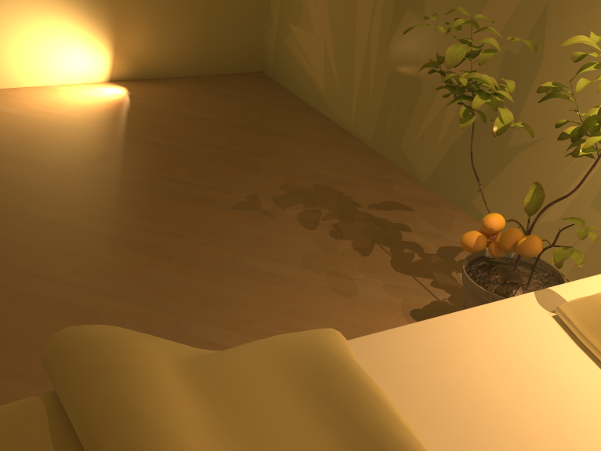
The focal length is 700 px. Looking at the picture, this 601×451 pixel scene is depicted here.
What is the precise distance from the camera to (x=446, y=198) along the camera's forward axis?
8.98 ft

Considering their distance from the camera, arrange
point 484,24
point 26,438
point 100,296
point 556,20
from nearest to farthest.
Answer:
point 26,438 → point 100,296 → point 556,20 → point 484,24

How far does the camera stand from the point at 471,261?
6.09ft

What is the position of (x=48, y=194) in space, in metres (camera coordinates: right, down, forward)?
(-0.91, -0.11, 2.52)

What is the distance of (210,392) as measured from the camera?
1063mm

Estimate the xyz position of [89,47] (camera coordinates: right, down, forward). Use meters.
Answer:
(-1.08, -0.91, 3.59)

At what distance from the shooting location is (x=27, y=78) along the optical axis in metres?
3.52

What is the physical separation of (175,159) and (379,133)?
899mm

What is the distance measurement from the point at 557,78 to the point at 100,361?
5.60ft

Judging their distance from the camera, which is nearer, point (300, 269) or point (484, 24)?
point (300, 269)

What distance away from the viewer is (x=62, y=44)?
3524 mm

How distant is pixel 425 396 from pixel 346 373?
6.5 inches

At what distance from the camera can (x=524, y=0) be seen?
2.23 metres

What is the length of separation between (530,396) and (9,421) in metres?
0.82

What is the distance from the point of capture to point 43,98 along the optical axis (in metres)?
3.41

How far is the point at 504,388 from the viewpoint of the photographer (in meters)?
1.18

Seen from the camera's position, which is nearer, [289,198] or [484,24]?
[484,24]

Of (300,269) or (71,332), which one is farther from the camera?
(300,269)

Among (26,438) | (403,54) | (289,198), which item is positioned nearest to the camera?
(26,438)

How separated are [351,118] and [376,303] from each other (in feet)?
4.68

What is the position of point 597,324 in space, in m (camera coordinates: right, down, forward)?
(0.55, 0.18, 1.28)

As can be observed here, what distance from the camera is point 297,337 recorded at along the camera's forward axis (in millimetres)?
1185

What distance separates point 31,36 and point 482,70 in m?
2.22
